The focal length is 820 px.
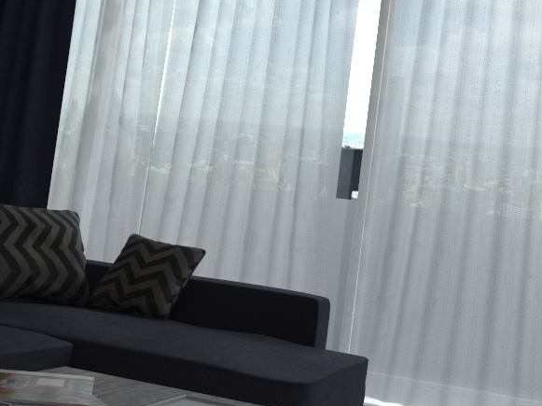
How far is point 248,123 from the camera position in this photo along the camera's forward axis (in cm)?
449

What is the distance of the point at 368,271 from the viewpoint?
413 cm

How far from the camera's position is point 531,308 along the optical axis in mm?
3829

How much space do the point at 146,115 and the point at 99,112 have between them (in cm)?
32

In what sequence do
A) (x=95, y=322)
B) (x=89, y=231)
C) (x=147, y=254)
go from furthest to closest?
(x=89, y=231) → (x=147, y=254) → (x=95, y=322)

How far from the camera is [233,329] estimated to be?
3700 mm

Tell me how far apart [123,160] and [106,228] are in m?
0.39

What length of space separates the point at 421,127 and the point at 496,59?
0.50 m

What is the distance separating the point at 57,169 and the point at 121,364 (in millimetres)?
2212

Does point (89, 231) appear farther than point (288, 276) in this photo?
Yes

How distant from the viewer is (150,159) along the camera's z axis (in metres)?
4.67

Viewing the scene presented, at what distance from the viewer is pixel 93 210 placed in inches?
188

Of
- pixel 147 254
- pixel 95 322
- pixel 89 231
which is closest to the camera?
pixel 95 322

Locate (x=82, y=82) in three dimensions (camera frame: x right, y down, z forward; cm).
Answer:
(-111, -71, 491)

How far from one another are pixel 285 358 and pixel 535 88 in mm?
1838

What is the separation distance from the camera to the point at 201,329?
11.4ft

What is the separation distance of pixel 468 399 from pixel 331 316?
0.82 m

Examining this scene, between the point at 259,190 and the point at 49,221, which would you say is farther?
the point at 259,190

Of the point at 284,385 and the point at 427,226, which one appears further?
the point at 427,226

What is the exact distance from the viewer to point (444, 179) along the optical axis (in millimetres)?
3975

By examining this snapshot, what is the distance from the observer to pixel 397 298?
4.07 m

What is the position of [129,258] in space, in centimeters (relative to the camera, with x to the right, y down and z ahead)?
(-64, 24, 381)

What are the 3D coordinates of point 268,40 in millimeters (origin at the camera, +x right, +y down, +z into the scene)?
(-16, -899, 4520)
